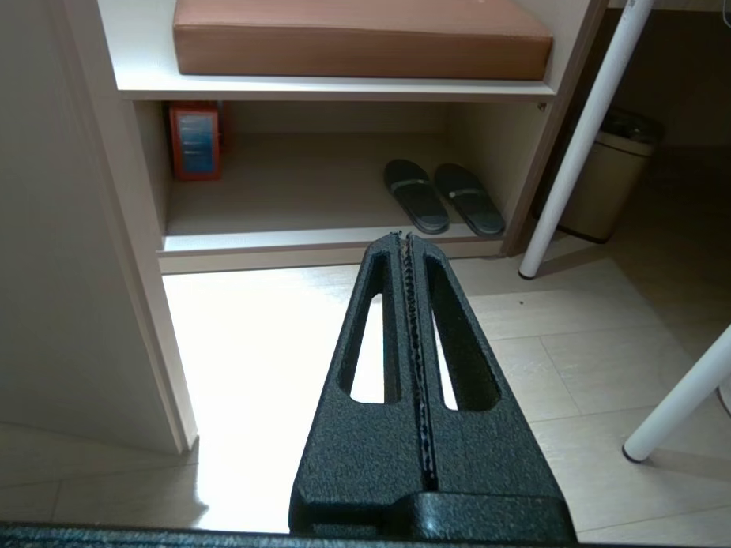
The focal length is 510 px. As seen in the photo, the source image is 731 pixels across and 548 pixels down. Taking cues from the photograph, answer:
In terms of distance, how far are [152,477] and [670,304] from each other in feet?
3.889

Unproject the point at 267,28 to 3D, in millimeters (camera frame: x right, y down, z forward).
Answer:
(-168, -417, 857)

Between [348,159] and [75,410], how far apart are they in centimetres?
91.5

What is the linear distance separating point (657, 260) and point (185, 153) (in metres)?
1.233

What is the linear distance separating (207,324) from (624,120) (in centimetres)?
108.9

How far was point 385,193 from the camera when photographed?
1316 millimetres

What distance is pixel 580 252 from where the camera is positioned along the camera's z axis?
4.385ft

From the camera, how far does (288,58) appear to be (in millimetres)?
899

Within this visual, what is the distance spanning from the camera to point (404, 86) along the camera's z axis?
3.123 ft

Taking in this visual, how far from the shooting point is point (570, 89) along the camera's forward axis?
1017 millimetres

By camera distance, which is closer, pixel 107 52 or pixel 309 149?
pixel 107 52

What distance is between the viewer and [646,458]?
2.977 feet

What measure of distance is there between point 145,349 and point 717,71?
1.952 m

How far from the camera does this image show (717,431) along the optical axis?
0.984 metres

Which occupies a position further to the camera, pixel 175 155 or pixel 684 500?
pixel 175 155

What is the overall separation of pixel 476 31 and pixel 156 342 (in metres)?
0.781

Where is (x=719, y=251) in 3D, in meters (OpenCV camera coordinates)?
(0.959, -0.061, 1.389)

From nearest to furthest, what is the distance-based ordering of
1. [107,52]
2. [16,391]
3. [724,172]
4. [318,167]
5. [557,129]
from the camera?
[107,52] < [16,391] < [557,129] < [318,167] < [724,172]

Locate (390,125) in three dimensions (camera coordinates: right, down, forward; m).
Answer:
(0.072, -0.442, 1.514)

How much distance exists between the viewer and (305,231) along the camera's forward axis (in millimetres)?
1195

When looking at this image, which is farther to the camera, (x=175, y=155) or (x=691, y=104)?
(x=691, y=104)

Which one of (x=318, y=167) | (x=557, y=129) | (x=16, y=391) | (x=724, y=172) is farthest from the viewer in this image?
(x=724, y=172)

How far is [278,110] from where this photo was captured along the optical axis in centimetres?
142.1
